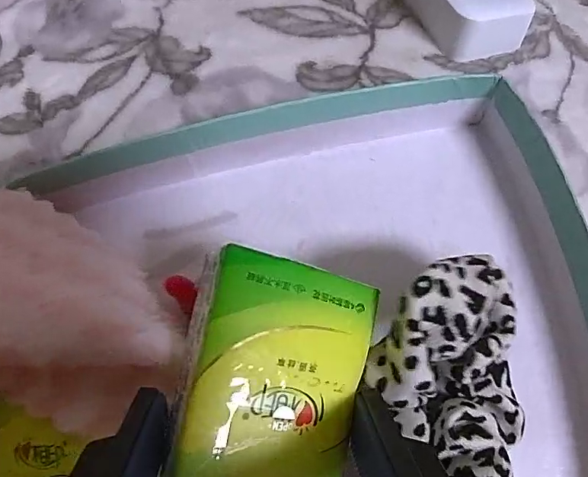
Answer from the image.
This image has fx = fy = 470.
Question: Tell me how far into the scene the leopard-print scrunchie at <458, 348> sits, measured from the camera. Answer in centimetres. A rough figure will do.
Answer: That's 12 cm.

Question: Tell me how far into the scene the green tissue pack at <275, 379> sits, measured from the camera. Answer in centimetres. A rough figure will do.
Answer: That's 11 cm.

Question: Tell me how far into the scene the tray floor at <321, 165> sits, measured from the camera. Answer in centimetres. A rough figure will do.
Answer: That's 18 cm.

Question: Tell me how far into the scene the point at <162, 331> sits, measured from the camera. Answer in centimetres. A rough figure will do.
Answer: That's 12 cm.

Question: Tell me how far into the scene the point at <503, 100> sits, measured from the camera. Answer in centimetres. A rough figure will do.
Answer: That's 17 cm.

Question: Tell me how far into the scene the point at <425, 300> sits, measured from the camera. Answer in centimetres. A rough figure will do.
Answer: That's 12 cm.

